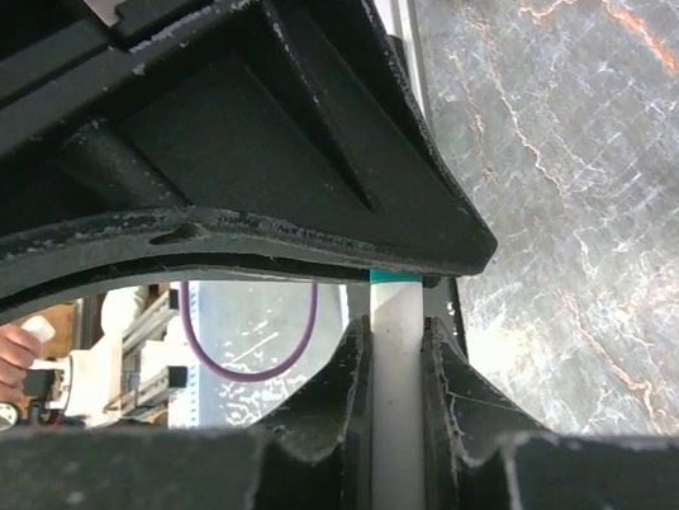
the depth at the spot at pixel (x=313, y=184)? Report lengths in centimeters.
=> Roughly 11.4 centimeters.
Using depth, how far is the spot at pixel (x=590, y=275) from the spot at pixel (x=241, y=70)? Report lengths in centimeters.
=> Close to 22.7 centimeters.
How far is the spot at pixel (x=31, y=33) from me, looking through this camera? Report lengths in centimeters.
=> That's 9.0 centimeters.
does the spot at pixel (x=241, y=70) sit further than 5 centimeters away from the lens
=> Yes
